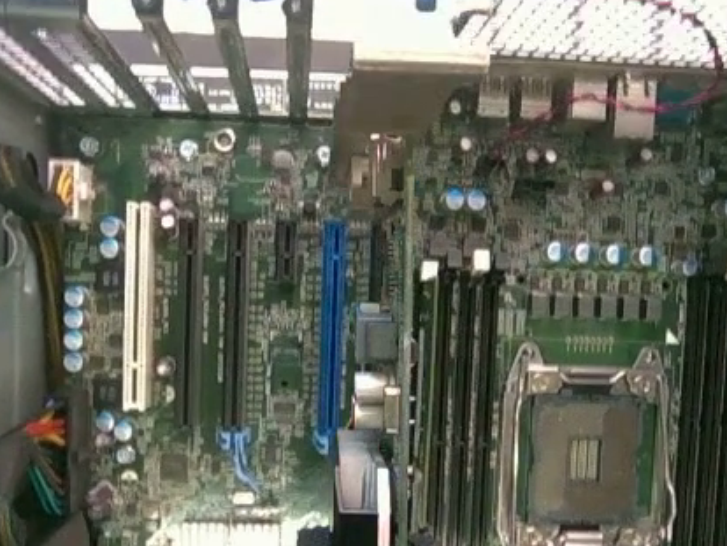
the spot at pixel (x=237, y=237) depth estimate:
11 inches
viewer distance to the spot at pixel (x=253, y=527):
11 inches
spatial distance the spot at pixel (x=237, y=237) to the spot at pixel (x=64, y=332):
3 inches
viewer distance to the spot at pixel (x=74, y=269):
11 inches
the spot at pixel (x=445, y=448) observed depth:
12 inches
